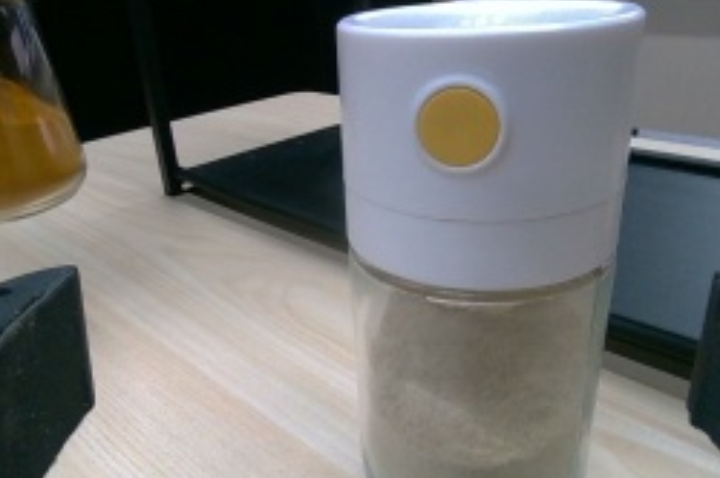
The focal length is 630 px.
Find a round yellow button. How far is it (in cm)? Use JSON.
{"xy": [456, 116], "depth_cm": 12.1}
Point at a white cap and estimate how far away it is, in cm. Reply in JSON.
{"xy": [488, 79], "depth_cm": 11.7}
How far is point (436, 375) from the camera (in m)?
0.150
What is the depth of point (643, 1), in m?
1.516
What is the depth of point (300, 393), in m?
0.235
